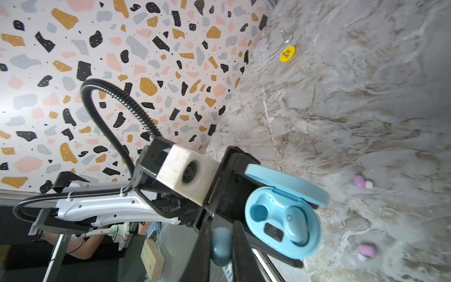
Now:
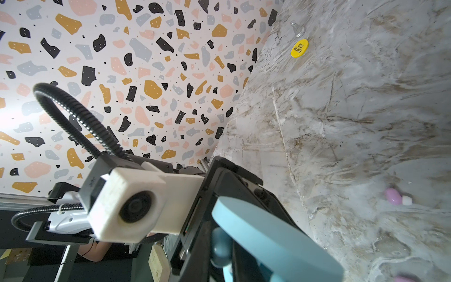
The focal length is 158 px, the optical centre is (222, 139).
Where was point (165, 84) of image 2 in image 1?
[161, 82]
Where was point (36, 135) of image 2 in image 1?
[28, 129]
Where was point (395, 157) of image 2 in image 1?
[362, 150]
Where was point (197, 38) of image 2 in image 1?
[192, 38]
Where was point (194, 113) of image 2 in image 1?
[188, 110]
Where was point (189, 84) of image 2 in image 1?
[183, 83]
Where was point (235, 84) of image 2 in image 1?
[228, 83]
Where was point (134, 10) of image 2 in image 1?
[131, 8]
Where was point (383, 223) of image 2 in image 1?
[351, 204]
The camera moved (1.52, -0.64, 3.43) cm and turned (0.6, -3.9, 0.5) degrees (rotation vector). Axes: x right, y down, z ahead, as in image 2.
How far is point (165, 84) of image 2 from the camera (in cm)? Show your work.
In image 1: (161, 82)
Lens distortion: small
With the camera's turn undone = (161, 82) rotated by (-0.6, 3.9, -0.5) degrees = (173, 86)
Shift in x = 173 - 165 = 8 px, too small to triangulate
Estimated depth ≈ 58.9 cm
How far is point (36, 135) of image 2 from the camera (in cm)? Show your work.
In image 1: (28, 129)
Lens distortion: small
With the camera's turn undone = (28, 129) rotated by (-0.6, 3.9, -0.5) degrees = (53, 133)
Shift in x = 53 - 36 = 17 px
Pixels from centre = 53 - 222 = -169 px
Depth = (focal length · move right - pixels from centre · move ahead) / shift = (158 · 1.52 - (-169) · 3.43) / 17 = (240.16 - (-579.67)) / 17 = 819.83 / 17 = 48.2 cm
